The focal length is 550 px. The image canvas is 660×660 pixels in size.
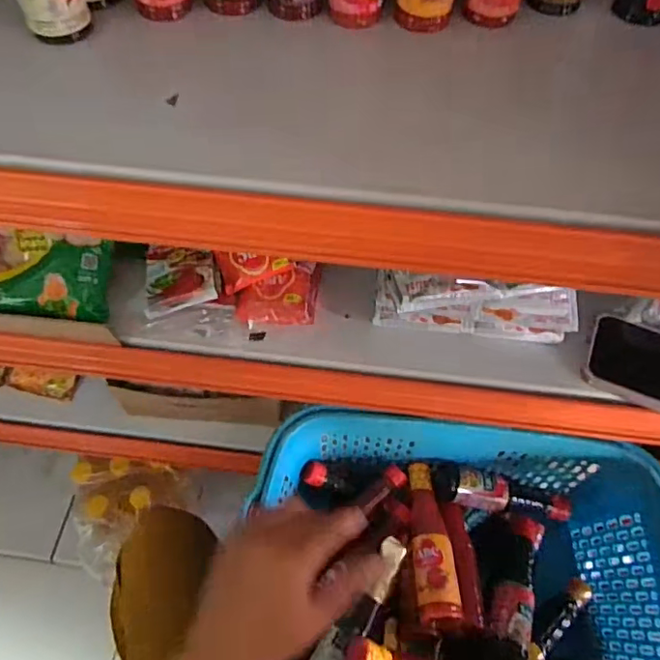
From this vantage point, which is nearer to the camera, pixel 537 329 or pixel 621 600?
pixel 537 329

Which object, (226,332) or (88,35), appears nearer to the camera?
(88,35)

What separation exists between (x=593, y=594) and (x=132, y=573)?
1.680ft

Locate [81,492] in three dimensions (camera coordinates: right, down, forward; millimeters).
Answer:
(-400, 262, 878)

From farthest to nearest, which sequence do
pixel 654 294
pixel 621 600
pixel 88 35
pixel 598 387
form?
pixel 621 600
pixel 598 387
pixel 88 35
pixel 654 294

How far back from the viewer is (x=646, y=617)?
0.508m

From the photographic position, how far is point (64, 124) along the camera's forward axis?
48.8cm

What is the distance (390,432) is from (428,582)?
14.4 cm

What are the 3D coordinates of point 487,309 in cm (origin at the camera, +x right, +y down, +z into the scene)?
(13.5, -1.7, 47.1)

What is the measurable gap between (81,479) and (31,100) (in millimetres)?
603

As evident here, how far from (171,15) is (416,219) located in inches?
9.86

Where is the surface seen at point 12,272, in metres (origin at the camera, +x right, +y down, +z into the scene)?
(-0.282, -0.050, 0.485)

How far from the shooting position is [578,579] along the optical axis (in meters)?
0.616

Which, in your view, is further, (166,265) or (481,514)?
(481,514)

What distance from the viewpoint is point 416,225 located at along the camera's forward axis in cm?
31.1

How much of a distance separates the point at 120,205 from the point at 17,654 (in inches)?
42.45

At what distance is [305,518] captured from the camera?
39.3 cm

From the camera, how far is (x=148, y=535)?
0.615 m

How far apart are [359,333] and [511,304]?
0.132 meters

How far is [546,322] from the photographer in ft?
1.512

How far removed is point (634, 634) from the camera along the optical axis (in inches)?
20.49

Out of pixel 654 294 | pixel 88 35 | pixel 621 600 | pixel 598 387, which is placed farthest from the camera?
pixel 621 600

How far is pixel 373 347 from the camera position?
488mm
